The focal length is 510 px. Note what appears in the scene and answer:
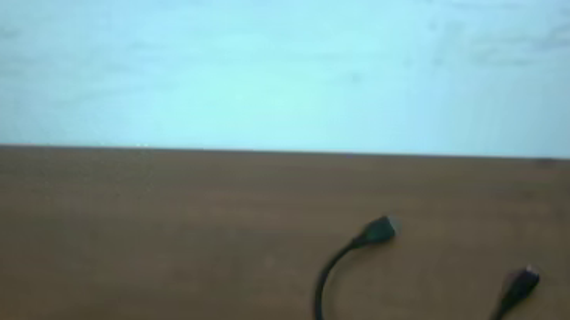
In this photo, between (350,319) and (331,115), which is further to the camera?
(331,115)

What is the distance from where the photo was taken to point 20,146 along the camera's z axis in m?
0.739

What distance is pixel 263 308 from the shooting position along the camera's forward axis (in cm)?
43.6

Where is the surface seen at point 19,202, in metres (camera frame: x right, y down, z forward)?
(-0.337, 0.054, 0.613)

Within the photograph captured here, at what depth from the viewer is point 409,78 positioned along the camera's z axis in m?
0.563

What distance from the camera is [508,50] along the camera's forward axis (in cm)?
52.6

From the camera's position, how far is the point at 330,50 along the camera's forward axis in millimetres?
564

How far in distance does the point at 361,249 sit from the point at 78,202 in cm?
34.6

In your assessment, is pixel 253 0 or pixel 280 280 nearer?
pixel 280 280

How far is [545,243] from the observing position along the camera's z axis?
0.472 m

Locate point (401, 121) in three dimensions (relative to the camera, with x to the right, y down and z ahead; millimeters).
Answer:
(133, -43, 594)

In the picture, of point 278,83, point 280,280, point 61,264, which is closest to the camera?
point 280,280

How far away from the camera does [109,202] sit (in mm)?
594

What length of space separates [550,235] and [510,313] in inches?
4.26

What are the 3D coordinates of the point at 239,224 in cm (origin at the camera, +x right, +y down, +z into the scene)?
(-4.9, 6.9, 53.6)

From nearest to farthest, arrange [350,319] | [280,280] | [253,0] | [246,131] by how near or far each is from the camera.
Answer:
[350,319], [280,280], [253,0], [246,131]

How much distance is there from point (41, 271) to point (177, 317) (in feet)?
0.571

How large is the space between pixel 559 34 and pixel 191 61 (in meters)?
0.390

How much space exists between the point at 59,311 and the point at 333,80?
1.232 ft

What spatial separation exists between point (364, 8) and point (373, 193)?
0.639 ft

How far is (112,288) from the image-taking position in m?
0.472

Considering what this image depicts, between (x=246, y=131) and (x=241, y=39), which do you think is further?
(x=246, y=131)

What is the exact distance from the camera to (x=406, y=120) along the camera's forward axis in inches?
23.31
